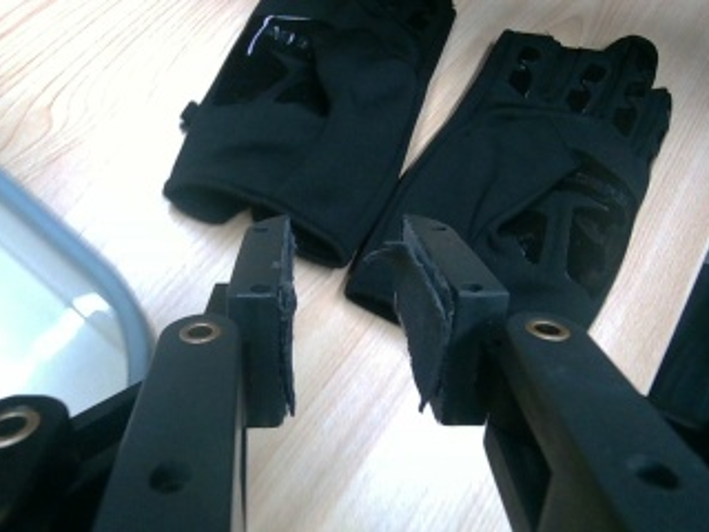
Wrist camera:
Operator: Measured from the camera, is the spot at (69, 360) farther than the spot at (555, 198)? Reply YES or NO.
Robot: NO
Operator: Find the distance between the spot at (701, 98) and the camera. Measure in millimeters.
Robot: The spot at (701, 98) sits about 294 mm away.
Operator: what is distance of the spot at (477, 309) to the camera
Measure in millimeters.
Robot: Roughly 83 mm from the viewpoint.
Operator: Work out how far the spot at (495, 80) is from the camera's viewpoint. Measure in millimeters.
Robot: Its depth is about 248 mm.
